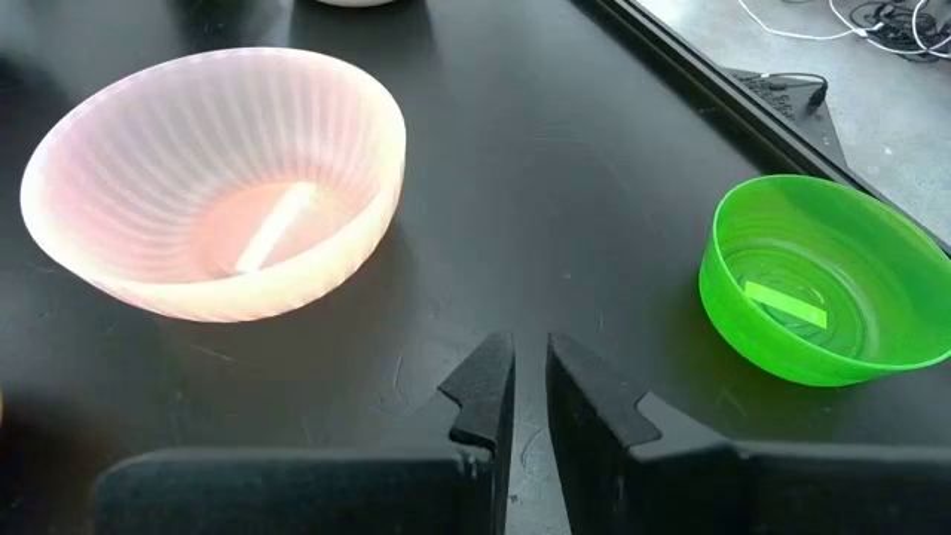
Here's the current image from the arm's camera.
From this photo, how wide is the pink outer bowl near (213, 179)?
16.1 centimetres

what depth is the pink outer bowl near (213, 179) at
29.6 centimetres

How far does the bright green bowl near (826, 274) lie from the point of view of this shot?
27.9 centimetres

